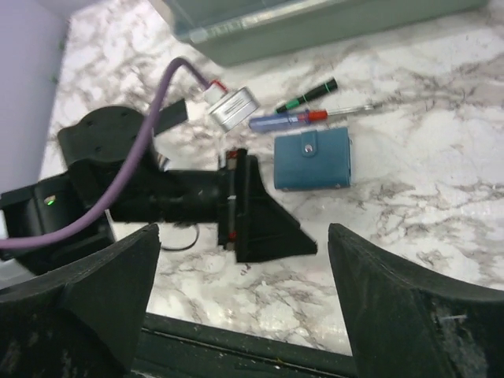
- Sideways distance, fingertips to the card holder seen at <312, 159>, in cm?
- 8.5 cm to the right, approximately.
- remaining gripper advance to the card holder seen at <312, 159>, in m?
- About 0.222 m, forward only.
